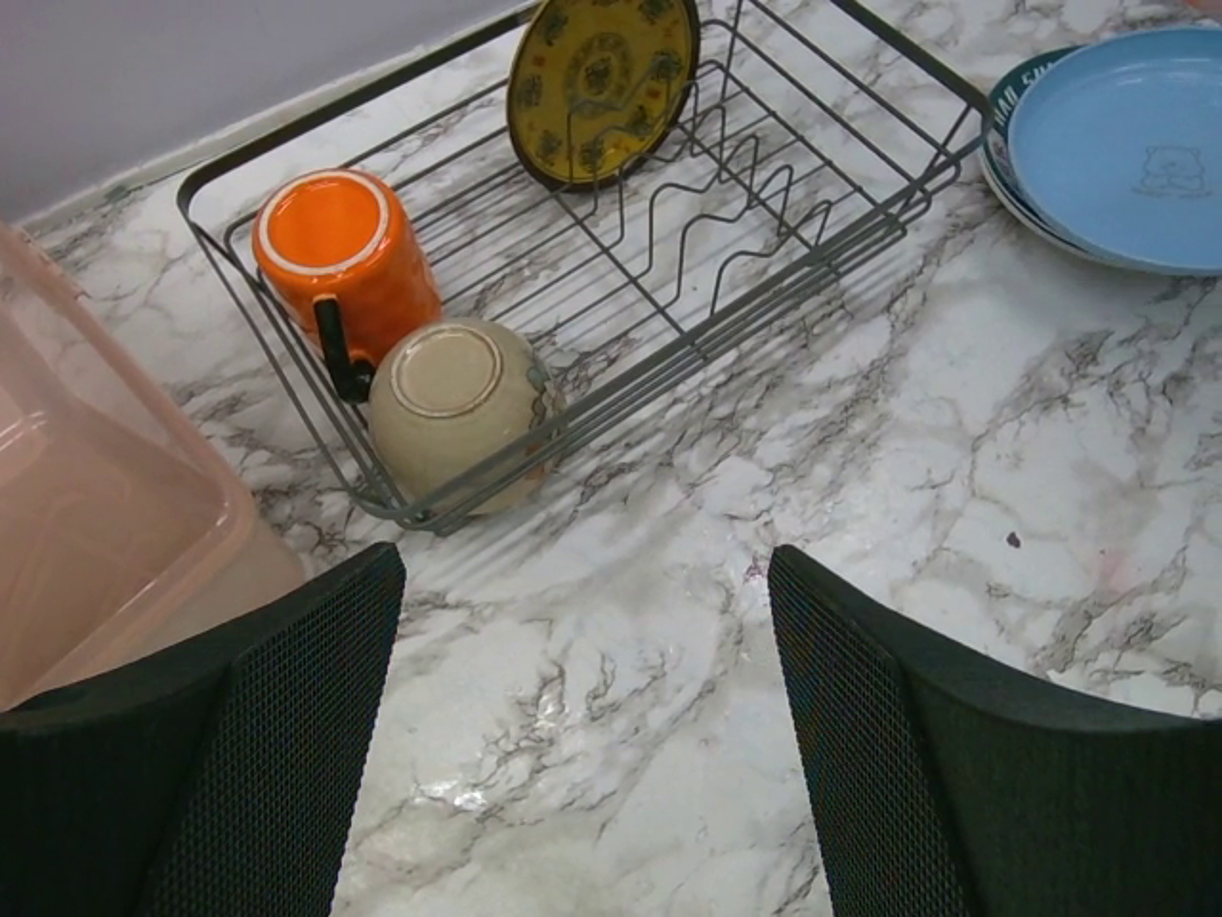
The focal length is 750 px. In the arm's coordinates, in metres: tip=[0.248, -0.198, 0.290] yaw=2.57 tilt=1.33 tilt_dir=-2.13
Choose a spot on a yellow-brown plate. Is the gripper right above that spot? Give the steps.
Yellow-brown plate: pixel (604, 67)
Where the gripper would land: (625, 728)
Offset right in the picture ≈ -0.009 m
Offset up in the picture ≈ 0.396 m
Picture right, in the arm's axes = (cos(yaw), sin(yaw)) = (cos(2.57), sin(2.57)) = (-0.841, 0.541)
Picture up, in the arm's axes = (-sin(yaw), cos(yaw)) = (-0.541, -0.841)
Move = offset right · picture right + offset up · picture up = -0.009 · (-0.841, 0.541) + 0.396 · (-0.541, -0.841) = (-0.207, -0.338) m
Target = tip + move = (0.248, -0.198) + (-0.207, -0.338) = (0.041, -0.536) m
Distance to move = √((-0.207)² + (-0.338)²) = 0.396 m
Lined up (within 0.02 m)? 0.396 ≥ 0.02, so no
